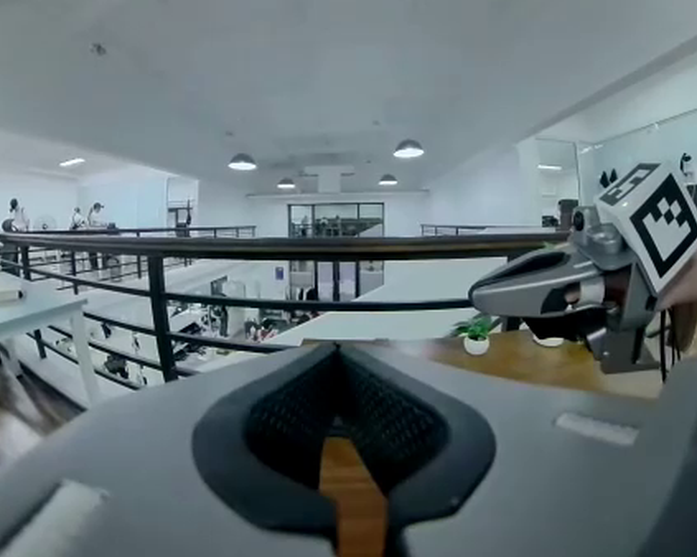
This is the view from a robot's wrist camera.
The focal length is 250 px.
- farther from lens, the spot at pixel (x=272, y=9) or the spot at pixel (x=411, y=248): spot at pixel (x=272, y=9)
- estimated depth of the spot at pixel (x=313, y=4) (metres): 1.61
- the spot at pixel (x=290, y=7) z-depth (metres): 1.62
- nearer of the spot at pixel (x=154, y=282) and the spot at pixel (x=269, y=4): spot at pixel (x=154, y=282)
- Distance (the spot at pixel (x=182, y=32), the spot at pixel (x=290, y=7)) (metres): 1.35
